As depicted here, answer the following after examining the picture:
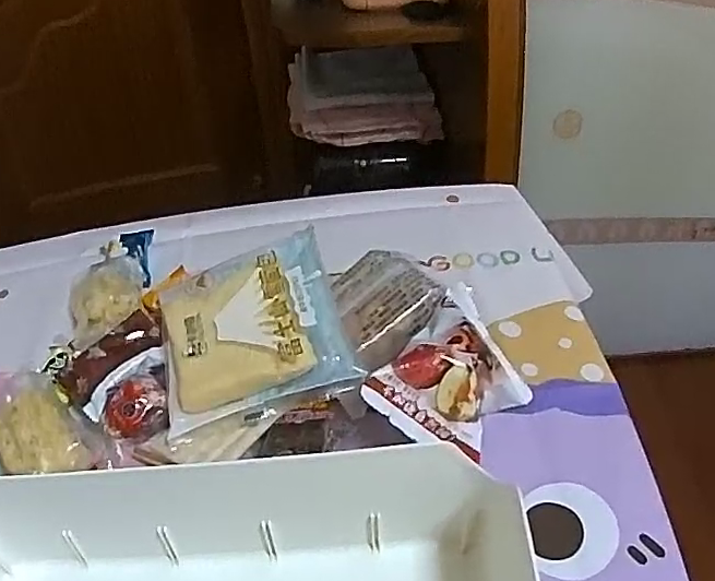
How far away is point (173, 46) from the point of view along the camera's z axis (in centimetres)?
148.0

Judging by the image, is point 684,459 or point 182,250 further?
point 684,459

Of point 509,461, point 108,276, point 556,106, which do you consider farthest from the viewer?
point 556,106

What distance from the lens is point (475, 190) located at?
66.1 centimetres

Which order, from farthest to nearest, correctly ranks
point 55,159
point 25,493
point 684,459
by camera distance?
1. point 55,159
2. point 684,459
3. point 25,493

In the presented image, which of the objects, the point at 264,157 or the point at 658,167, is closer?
the point at 658,167

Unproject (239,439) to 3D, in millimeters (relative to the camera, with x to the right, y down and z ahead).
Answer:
(-74, 94, 411)

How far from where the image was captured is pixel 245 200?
69.88 inches

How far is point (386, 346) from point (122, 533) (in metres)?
0.20

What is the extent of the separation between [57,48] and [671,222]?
1386 mm

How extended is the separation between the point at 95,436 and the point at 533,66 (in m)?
0.83

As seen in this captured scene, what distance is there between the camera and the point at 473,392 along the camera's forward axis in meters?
0.39

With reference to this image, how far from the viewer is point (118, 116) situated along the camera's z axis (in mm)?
1574

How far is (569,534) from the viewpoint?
1.187ft

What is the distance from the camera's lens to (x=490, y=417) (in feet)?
1.42

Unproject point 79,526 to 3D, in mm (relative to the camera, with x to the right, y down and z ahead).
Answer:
(-156, 129, 334)

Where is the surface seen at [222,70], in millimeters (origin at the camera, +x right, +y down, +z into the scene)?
(-306, -542, 1537)

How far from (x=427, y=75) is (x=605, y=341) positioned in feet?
2.12

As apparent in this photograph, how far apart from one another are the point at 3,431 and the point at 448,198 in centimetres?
45.0

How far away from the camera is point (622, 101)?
100.4cm

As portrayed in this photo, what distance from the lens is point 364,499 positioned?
333 millimetres

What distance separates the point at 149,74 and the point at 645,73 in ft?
3.63

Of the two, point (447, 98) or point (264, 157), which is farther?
point (264, 157)
